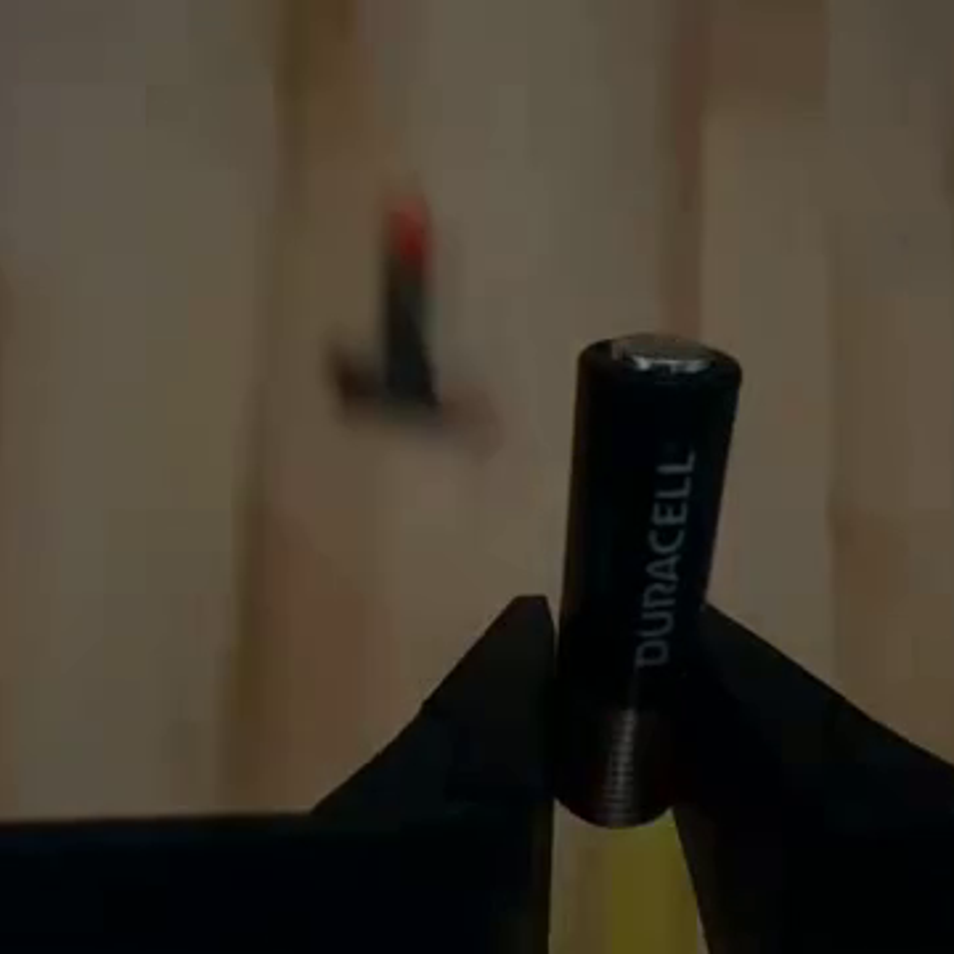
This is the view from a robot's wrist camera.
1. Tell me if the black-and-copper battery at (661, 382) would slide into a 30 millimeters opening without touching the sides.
Yes
